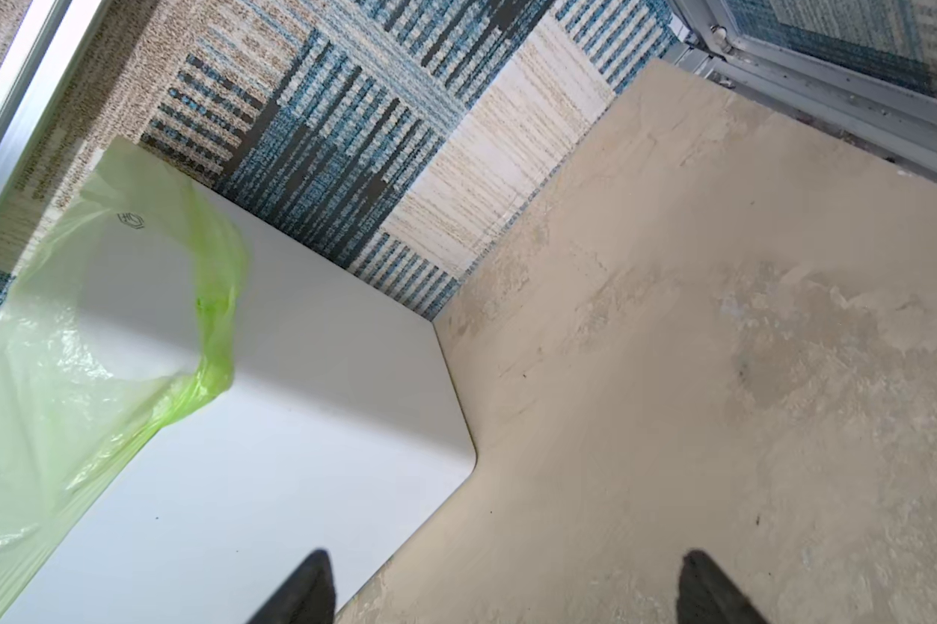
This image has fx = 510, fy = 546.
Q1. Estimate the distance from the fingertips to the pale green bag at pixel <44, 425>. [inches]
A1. 11.5 in

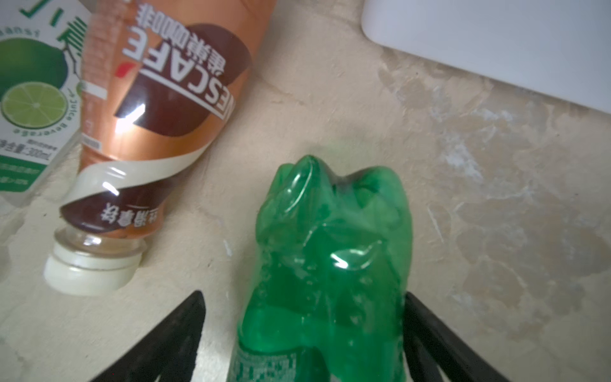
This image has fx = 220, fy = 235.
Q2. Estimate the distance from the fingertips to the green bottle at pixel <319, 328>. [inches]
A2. 1.0 in

